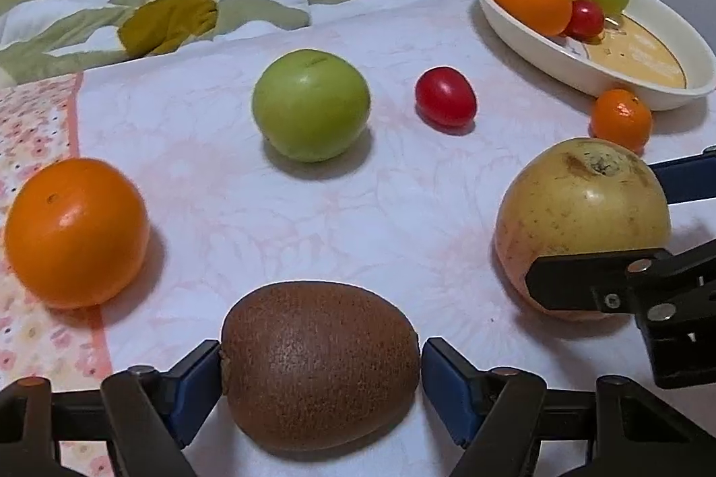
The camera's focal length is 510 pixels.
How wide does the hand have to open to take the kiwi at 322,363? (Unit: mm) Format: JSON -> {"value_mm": 58}
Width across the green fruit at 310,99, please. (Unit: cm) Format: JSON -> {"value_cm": 5.0}
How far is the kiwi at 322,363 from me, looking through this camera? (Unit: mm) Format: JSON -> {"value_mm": 132}
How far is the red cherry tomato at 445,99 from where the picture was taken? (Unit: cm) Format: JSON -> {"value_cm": 24.3}
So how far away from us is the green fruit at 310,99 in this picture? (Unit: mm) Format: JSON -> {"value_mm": 205}
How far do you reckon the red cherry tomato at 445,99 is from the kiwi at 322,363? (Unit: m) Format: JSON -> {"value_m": 0.164}
